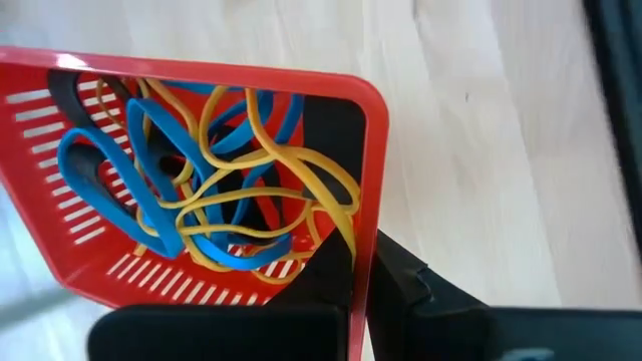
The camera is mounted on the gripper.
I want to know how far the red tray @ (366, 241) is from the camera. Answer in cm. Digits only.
8.5
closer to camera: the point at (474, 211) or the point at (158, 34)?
point at (474, 211)
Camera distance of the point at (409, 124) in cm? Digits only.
23.6
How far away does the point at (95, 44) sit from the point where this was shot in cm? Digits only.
29.9
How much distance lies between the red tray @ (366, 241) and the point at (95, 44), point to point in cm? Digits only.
34.2
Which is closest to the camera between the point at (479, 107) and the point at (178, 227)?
point at (178, 227)
